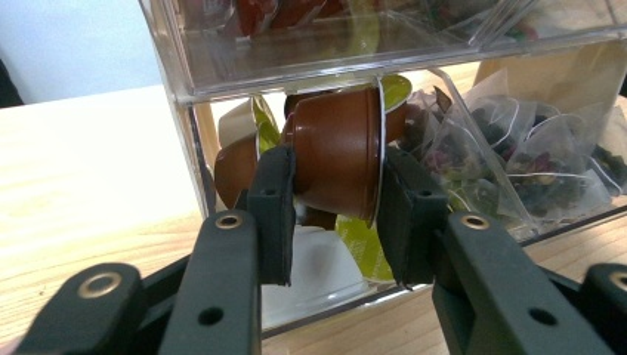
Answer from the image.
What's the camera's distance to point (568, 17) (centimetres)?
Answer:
16.3 cm
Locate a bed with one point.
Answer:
no bed visible
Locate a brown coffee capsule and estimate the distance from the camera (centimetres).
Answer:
(336, 159), 9.3 cm
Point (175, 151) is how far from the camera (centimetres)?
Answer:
30.9 cm
